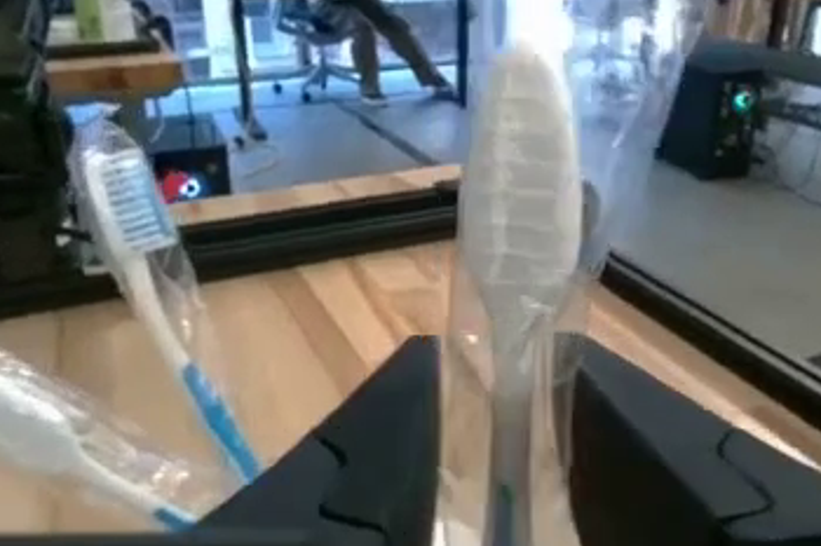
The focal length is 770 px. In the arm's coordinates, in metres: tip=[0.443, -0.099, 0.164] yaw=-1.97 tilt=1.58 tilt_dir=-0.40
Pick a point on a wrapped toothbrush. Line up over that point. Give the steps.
Wrapped toothbrush: at (517, 240)
Going straight down, the gripper lands at: (510, 373)
Gap right in the picture ≈ 0.002 m
Gap up in the picture ≈ -0.004 m
Picture right, in the arm's axes = (cos(yaw), sin(yaw)) = (cos(-1.97), sin(-1.97)) = (-0.389, -0.921)
Picture up, in the arm's axes = (-sin(yaw), cos(yaw)) = (0.921, -0.389)
Move = gap right × picture right + gap up × picture up = 0.002 × (-0.389, -0.921) + (-0.004) × (0.921, -0.389) = (-0.004, 0.000) m
Target = tip + move = (0.443, -0.099) + (-0.004, 0.000) = (0.439, -0.099) m
Length of the move = √((-0.004)² + 0.000²) = 0.004 m
Already lined up (within 0.02 m)? 0.004 < 0.02, so yes
